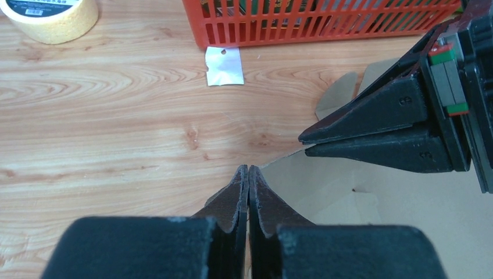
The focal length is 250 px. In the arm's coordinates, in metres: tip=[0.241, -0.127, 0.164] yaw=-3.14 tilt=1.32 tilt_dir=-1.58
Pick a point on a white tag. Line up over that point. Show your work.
White tag: pixel (225, 66)
Spot straight below the gripper: (240, 212)
Gap right in the image ≈ -0.027 m
Gap up in the image ≈ 0.201 m
Image right, in the arm's axes = (cos(yaw), sin(yaw)) = (cos(-3.14), sin(-3.14)) = (-1.000, -0.002)
Image up, in the arm's axes = (-sin(yaw), cos(yaw)) = (0.002, -1.000)
Move = gap right * image right + gap up * image up = -0.027 * (-1.000, -0.002) + 0.201 * (0.002, -1.000) = (0.027, -0.201) m
Target = tip + move = (0.241, -0.127) + (0.027, -0.201) = (0.268, -0.328) m
Length of the move = sqrt(0.027^2 + (-0.201)^2) = 0.203 m
Lined up already (within 0.02 m)? 0.203 >= 0.02, so no
